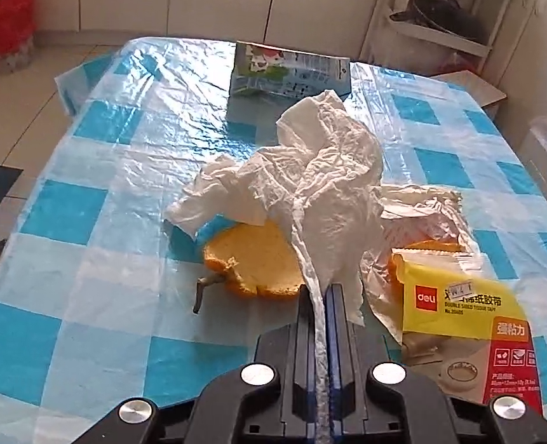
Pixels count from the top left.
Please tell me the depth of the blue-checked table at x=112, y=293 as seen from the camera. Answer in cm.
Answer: Estimated at 22.4 centimeters.
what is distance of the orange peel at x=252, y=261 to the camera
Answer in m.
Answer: Depth: 0.238 meters.
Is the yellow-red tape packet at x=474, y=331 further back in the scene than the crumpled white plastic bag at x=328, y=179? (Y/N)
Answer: Y
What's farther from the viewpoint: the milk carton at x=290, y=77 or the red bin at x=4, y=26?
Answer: Probably the red bin.
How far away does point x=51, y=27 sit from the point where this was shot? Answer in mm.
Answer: 1232 millimeters or so.
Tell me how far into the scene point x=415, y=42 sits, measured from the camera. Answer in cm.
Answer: Somewhere near 108.8 centimeters.
